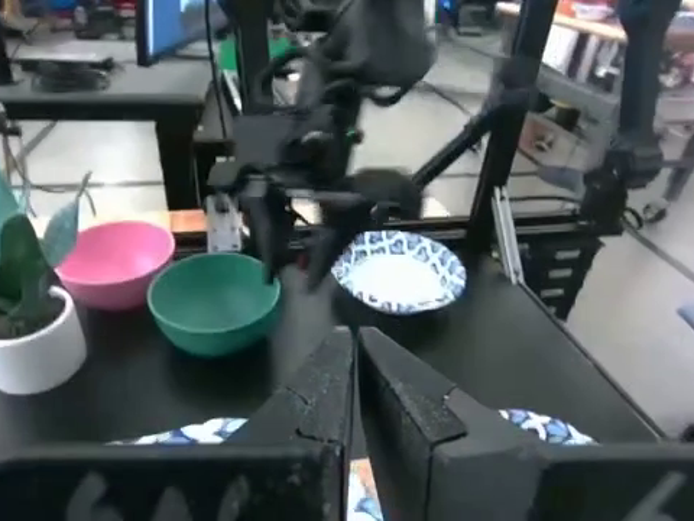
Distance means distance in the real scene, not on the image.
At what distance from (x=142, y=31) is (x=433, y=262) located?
1.991 ft

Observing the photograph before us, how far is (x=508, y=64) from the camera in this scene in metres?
0.646

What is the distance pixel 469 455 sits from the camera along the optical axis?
0.051 metres

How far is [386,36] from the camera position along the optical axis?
309mm

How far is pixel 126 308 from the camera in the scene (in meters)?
0.584

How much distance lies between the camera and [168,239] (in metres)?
0.605

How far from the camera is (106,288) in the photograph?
1.726ft

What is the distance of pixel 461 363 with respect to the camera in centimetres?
56.8

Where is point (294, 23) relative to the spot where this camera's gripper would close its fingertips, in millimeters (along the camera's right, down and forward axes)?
(-42, -199, 243)

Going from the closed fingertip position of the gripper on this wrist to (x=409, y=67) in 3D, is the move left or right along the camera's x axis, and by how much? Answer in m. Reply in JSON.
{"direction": "right", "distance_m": 0.040}

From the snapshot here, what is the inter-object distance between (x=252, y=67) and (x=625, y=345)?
6.324 feet

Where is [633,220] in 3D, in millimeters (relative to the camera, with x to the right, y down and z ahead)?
(1640, -227, 2802)

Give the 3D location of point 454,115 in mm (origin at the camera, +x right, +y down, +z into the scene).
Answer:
(970, -1322, 4352)

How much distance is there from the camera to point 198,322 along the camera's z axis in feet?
1.837

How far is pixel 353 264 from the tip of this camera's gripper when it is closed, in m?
0.578

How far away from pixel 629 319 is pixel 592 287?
228mm

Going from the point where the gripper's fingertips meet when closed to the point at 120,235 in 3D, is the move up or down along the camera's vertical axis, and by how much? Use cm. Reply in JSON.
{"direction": "up", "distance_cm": 5.5}

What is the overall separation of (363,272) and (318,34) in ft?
1.256

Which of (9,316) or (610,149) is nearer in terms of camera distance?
(9,316)

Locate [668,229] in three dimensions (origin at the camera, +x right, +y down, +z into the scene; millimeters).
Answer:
(1817, -175, 2778)

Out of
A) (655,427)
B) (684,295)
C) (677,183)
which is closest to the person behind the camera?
(655,427)

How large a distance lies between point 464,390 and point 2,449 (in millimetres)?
473

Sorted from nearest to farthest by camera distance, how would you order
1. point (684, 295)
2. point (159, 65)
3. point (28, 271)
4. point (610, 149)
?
point (28, 271) → point (610, 149) → point (159, 65) → point (684, 295)

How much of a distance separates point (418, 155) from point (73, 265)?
3.143 m

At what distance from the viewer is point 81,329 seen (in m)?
0.550

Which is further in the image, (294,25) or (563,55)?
(563,55)

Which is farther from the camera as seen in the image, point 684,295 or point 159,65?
point 684,295
